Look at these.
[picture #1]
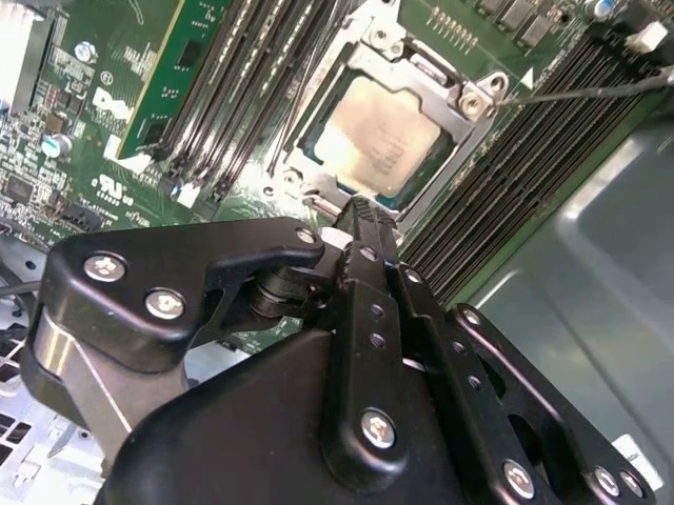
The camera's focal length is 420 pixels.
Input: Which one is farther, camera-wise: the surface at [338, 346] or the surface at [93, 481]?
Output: Of the surface at [338, 346] and the surface at [93, 481], the one farther from the camera is the surface at [93, 481].
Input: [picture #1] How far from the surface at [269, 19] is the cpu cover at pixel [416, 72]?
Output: The straight-line distance between the cpu cover at pixel [416, 72] and the surface at [269, 19] is 61 mm.
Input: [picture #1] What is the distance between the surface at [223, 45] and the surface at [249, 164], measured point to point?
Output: The 3D distance between the surface at [223, 45] and the surface at [249, 164] comes to 50 mm.
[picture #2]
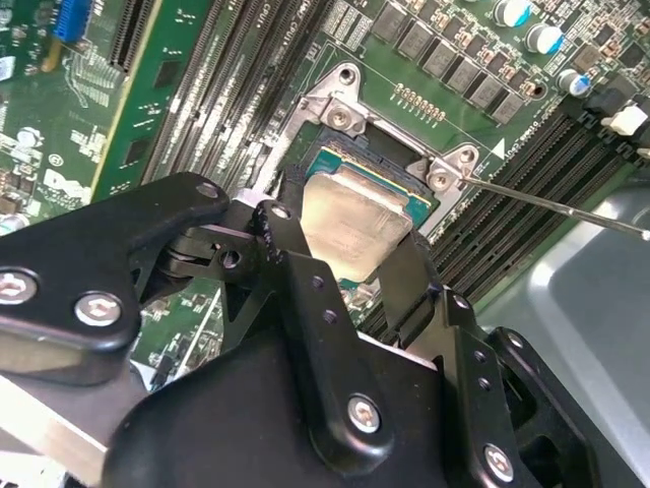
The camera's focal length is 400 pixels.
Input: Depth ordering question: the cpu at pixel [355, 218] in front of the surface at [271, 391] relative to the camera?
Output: No.
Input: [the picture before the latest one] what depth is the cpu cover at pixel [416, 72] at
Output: The cpu cover at pixel [416, 72] sits 166 mm from the camera.
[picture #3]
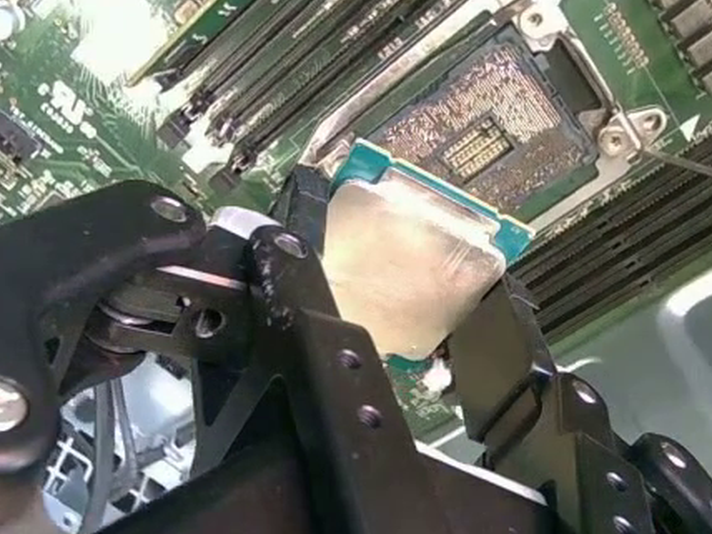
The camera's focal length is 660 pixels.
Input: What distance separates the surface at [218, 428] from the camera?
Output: From the lens, the surface at [218, 428] is about 99 mm away.
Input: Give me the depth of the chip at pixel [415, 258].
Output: The camera is separated from the chip at pixel [415, 258] by 143 mm.
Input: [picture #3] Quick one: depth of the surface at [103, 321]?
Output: In camera coordinates, the surface at [103, 321] has a depth of 97 mm.
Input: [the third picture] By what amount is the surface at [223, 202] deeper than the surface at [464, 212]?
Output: Relative to the camera, the surface at [223, 202] is deeper than the surface at [464, 212] by 83 mm.
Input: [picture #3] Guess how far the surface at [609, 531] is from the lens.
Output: Looking through the camera, the surface at [609, 531] is about 81 mm away.
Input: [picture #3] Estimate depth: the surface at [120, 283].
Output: The distance between the lens and the surface at [120, 283] is 97 mm.
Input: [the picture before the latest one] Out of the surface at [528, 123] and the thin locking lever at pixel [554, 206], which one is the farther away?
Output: Seen from the camera, of the surface at [528, 123] and the thin locking lever at pixel [554, 206] the further one is the surface at [528, 123].
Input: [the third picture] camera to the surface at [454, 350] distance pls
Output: From the lens, the surface at [454, 350] is about 152 mm away.
